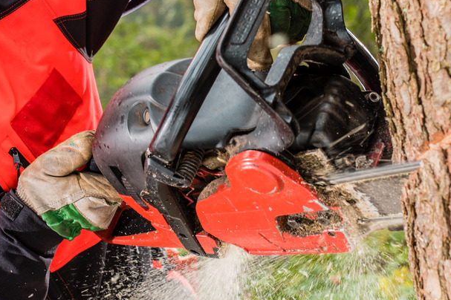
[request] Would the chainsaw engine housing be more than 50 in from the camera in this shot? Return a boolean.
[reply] False
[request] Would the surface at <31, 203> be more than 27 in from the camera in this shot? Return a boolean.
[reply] True
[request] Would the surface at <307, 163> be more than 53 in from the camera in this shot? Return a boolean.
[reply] False
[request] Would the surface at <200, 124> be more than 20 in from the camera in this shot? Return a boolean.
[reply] True
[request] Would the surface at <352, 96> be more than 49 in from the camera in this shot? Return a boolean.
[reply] False
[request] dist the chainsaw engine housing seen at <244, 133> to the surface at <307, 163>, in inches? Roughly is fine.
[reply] 3 in
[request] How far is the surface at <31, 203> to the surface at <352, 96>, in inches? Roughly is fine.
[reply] 18 in
